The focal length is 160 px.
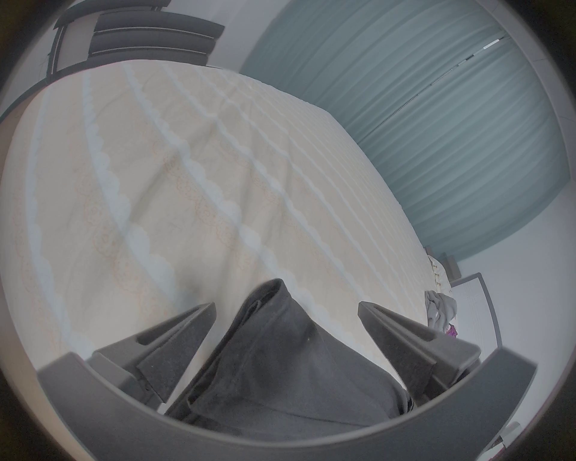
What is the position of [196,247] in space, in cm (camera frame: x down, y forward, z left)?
(1.3, 10.8, 6.8)

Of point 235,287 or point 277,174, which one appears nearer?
point 235,287

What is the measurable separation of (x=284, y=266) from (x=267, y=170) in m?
0.13

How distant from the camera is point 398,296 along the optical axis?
0.985 feet

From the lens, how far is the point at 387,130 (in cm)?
105.2

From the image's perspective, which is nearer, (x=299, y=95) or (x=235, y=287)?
(x=235, y=287)

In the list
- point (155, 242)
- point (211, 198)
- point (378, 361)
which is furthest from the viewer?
point (378, 361)

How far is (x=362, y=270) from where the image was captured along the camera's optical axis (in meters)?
0.24

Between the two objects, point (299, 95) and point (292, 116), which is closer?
point (292, 116)

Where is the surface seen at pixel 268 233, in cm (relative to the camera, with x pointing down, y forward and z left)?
(0.3, 15.6, 1.8)

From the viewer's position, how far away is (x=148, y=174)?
0.329 feet

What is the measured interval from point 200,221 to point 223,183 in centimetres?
4.9

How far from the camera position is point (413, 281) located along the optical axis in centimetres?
43.3

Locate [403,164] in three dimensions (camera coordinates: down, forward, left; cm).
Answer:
(-59.2, 112.2, -104.1)

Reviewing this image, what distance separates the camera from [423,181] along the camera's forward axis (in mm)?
1095

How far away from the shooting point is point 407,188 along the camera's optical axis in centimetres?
120.1

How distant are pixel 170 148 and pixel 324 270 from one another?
0.22 metres

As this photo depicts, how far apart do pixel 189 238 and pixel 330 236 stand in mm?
179

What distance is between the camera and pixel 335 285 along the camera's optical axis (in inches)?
7.34

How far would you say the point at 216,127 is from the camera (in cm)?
17.4

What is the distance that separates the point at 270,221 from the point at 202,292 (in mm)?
95

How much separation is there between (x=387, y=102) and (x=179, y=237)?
1.64 m

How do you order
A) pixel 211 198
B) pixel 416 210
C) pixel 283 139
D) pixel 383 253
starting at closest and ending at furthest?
pixel 211 198 → pixel 283 139 → pixel 383 253 → pixel 416 210
